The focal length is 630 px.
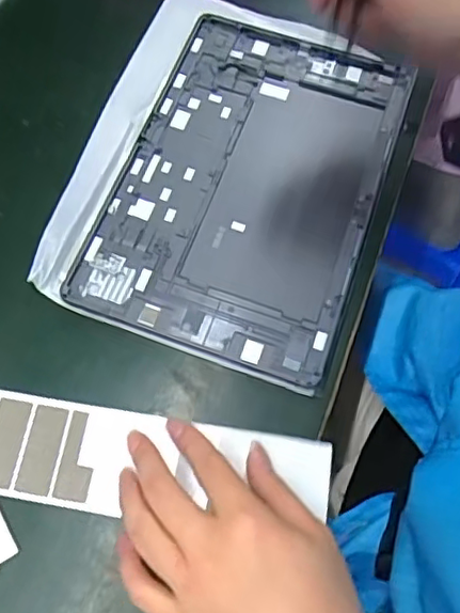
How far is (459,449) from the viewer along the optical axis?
351 mm

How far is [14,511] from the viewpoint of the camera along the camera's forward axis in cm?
34.6

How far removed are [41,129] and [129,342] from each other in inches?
7.26

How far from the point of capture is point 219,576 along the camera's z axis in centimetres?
29.5

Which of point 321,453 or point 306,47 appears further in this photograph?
point 306,47

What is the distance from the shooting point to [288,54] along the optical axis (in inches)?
18.82

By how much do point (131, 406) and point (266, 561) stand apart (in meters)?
0.12

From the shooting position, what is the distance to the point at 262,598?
28.9 centimetres

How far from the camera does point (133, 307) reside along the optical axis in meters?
0.39

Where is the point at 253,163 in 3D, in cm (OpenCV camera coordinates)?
(1.9, -11.5, 50.9)

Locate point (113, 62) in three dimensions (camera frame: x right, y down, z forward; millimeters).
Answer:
(-90, -188, 481)

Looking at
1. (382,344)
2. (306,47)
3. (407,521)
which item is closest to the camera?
(407,521)

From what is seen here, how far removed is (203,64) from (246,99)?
45 mm

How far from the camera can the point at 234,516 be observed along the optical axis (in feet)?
0.99

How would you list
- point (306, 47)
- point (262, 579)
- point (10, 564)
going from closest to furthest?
point (262, 579) < point (10, 564) < point (306, 47)

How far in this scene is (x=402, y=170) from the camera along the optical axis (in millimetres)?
452

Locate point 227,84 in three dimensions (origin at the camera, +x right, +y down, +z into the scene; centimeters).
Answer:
(-0.2, -16.4, 46.5)

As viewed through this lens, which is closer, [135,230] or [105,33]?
[135,230]

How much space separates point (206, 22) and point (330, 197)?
0.17 meters

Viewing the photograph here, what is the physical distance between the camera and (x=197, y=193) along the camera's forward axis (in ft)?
1.41

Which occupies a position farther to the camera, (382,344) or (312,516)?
(382,344)

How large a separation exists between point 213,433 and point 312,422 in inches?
2.23

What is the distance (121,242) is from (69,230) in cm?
3.4
